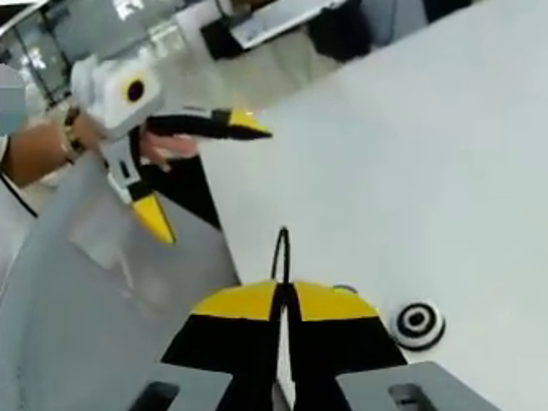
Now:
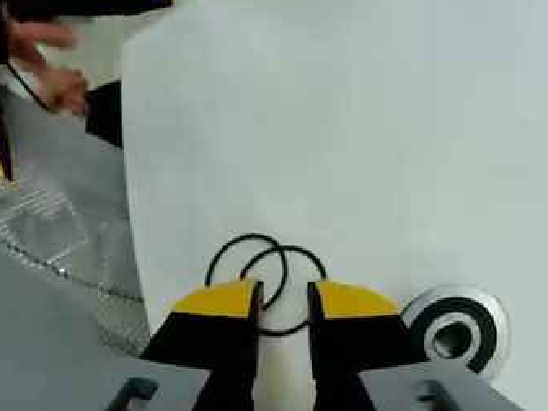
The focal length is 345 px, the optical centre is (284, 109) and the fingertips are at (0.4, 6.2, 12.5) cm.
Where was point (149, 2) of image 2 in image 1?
[254, 134]
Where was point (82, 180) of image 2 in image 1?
[203, 251]
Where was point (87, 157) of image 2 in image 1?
[204, 236]
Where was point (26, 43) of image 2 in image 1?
[154, 148]
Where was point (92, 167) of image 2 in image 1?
[207, 243]
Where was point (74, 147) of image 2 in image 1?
[195, 228]
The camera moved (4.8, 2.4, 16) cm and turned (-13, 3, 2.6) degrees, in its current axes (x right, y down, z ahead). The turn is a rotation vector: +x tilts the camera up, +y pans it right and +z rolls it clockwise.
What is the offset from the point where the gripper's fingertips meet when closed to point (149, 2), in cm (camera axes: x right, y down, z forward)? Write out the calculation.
In image 1: (254, 134)
Lens distortion: too large to triangulate
Estimated depth ≈ 20.5 cm
Right of the camera ≈ -8.9 cm
Down from the camera ≈ -7.0 cm
Offset = (right, down, depth) - fingertips = (-8.9, -7.0, 20.5) - (0.4, 6.2, 12.5) = (-9.3, -13.2, 8.0) cm
Between the fingers? no
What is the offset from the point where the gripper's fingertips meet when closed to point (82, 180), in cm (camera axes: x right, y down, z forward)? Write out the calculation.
In image 1: (203, 251)
Lens distortion: too large to triangulate
Estimated depth ≈ 23.2 cm
Right of the camera ≈ -15.8 cm
Down from the camera ≈ 5.5 cm
Offset = (right, down, depth) - fingertips = (-15.8, 5.5, 23.2) - (0.4, 6.2, 12.5) = (-16.2, -0.7, 10.7) cm
Between the fingers? no
